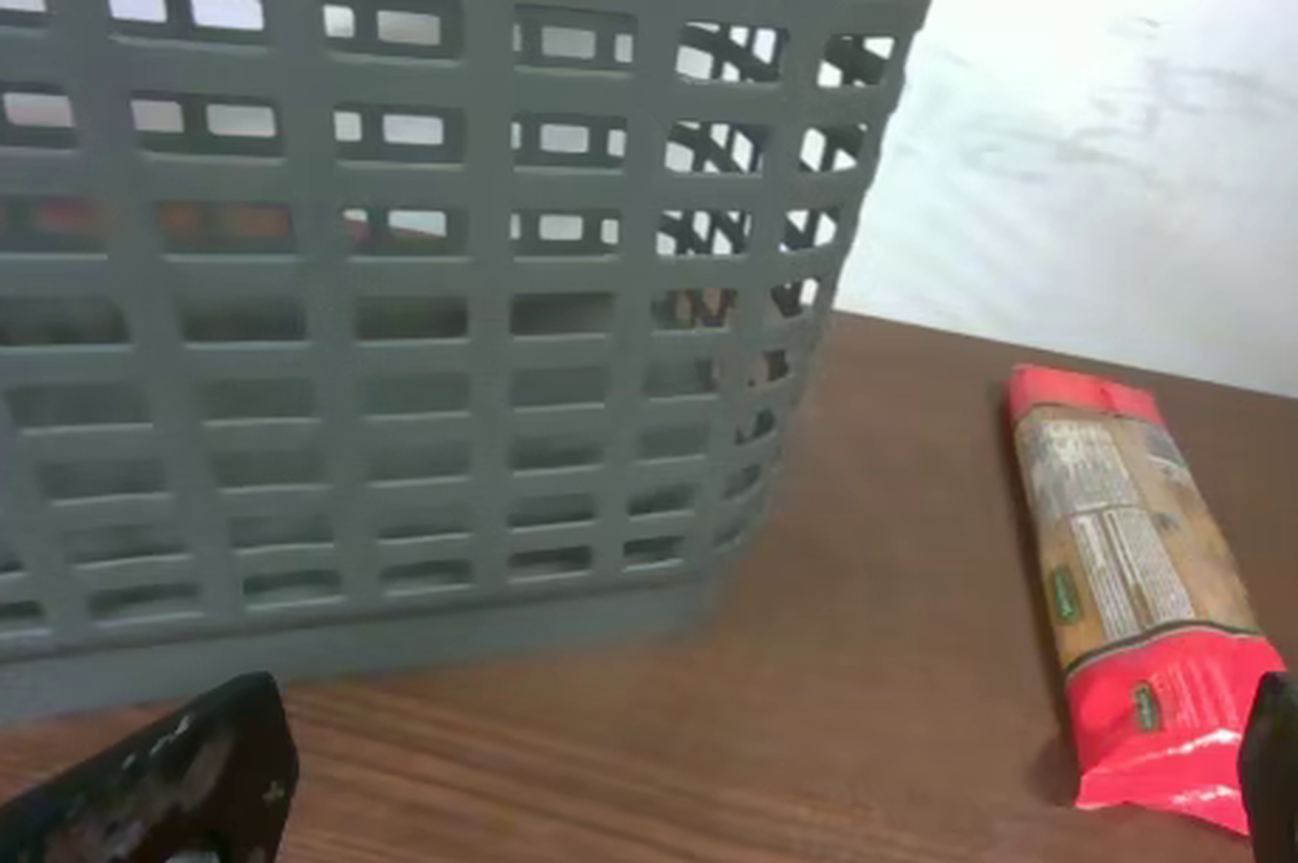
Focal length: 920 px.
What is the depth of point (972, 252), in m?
0.605
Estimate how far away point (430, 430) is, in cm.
24.8
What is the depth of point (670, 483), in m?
0.289
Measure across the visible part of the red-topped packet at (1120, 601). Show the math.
Physical size ~ 7.6 cm
Edge pixels: (1051, 614), (1240, 581)
Size in the image = sqrt((1240 - 1051)**2 + (614 - 581)**2) = 192 px
